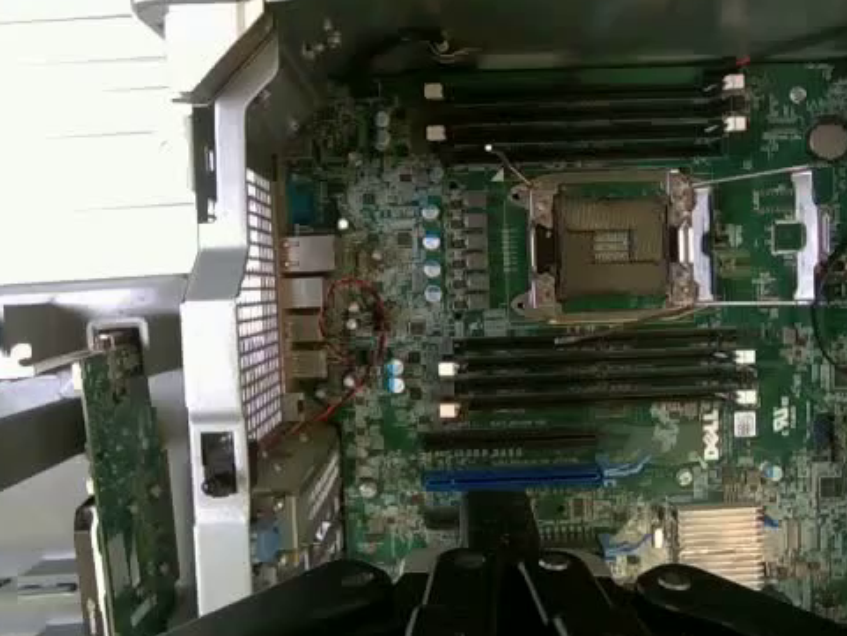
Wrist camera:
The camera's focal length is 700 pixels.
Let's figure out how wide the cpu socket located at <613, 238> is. 8.6 cm
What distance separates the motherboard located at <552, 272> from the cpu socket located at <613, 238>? 3.6 cm
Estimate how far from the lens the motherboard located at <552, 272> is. 35.4 cm
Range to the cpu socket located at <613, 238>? 35.4 cm
